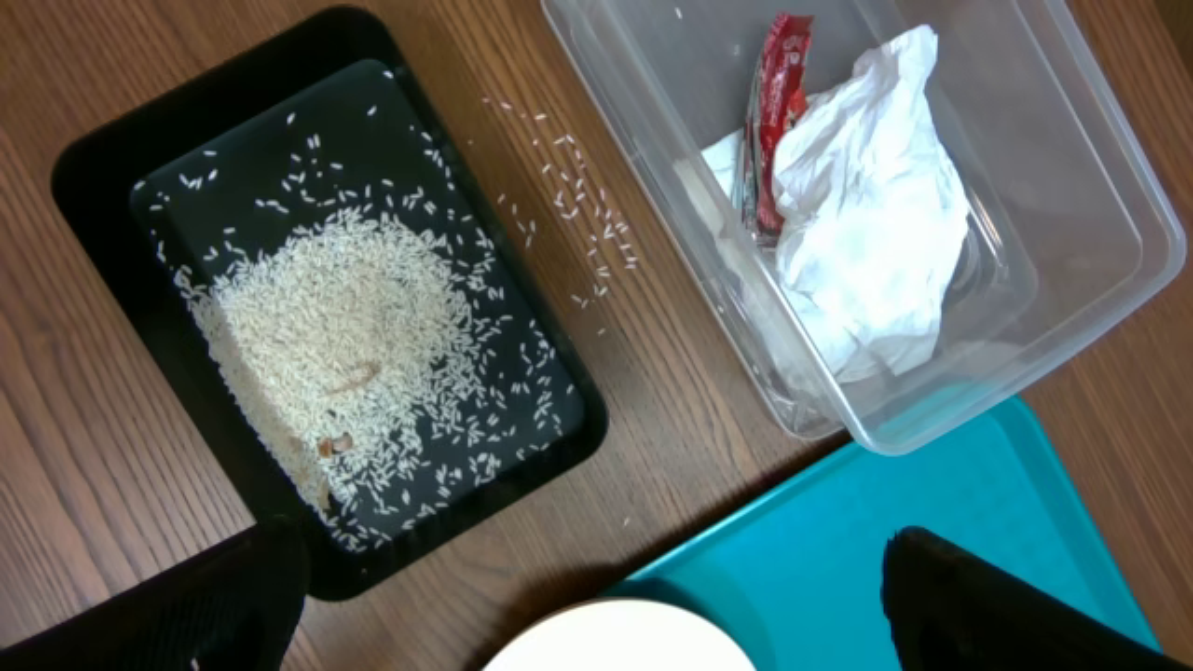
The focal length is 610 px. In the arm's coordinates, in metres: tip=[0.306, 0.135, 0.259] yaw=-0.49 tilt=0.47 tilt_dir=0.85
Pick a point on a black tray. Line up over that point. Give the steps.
Black tray: pixel (196, 120)
Going straight down, the gripper lands at: (547, 396)
Offset right in the picture ≈ -0.193 m
Offset up in the picture ≈ 0.153 m
Picture right, in the arm's axes = (cos(yaw), sin(yaw)) = (cos(-0.49), sin(-0.49)) = (0.882, -0.471)
Picture up, in the arm's axes = (-sin(yaw), cos(yaw)) = (0.471, 0.882)
Move = offset right × picture right + offset up × picture up = -0.193 × (0.882, -0.471) + 0.153 × (0.471, 0.882) = (-0.098, 0.226) m
Goal = tip + move = (0.306, 0.135) + (-0.098, 0.226) = (0.208, 0.361) m
Length of the move = √((-0.098)² + 0.226²) = 0.246 m
Lined up before moving (within 0.02 m)? 0.246 ≥ 0.02, so no
